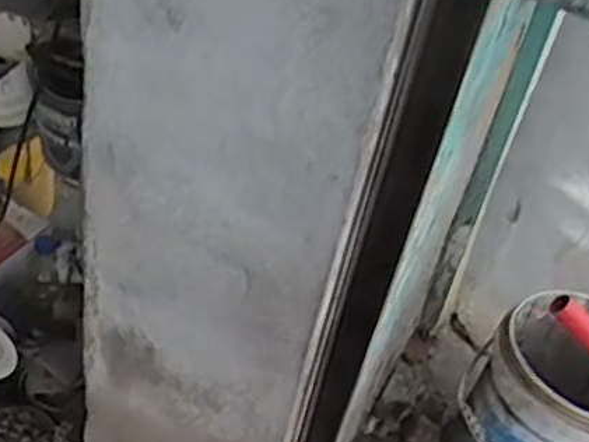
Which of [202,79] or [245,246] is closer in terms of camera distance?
[202,79]

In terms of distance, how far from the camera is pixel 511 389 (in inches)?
60.67

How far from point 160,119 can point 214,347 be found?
0.262 metres

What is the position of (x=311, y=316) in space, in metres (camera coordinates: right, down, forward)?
(0.014, 0.089, 0.827)

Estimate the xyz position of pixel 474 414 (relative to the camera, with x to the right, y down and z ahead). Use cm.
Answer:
(31.6, 34.7, 163.4)

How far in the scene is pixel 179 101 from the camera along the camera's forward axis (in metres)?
0.747

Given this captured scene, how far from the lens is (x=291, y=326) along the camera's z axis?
84.1cm

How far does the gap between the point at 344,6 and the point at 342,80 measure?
0.057 meters

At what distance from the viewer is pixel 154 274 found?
2.879ft

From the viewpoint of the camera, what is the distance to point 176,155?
0.783 m

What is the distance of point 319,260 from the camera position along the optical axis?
782mm

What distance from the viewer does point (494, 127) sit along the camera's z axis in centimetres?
159.9

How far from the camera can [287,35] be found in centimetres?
66.9

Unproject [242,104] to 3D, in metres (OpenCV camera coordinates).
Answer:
(-0.043, -0.095, 0.717)

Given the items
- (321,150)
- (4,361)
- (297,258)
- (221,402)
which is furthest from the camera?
(4,361)

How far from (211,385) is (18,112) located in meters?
0.501

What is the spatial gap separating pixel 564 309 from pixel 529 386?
29.6cm

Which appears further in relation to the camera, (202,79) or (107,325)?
(107,325)

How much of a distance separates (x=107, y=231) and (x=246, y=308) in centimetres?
16.2

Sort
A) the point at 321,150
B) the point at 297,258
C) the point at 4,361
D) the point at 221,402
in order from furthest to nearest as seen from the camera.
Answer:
the point at 4,361 → the point at 221,402 → the point at 297,258 → the point at 321,150

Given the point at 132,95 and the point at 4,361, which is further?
the point at 4,361

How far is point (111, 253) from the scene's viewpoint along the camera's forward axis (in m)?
0.888

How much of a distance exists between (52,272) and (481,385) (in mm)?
823
